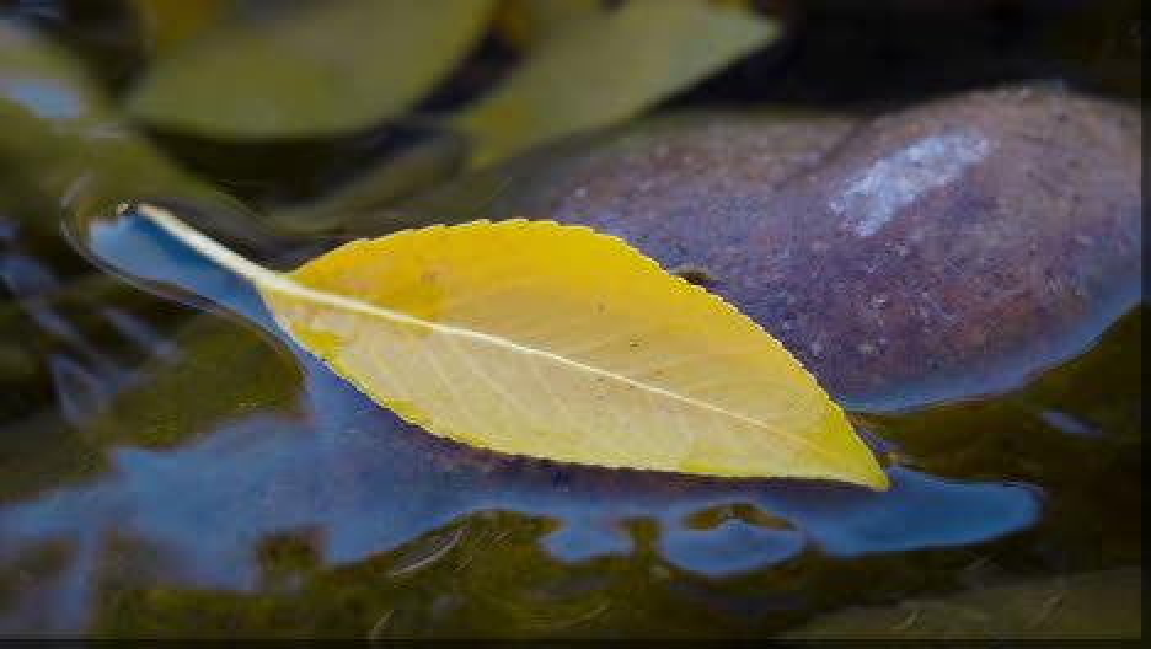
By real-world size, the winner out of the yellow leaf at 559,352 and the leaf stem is the yellow leaf.
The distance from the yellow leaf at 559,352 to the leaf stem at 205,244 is 4.9 cm.
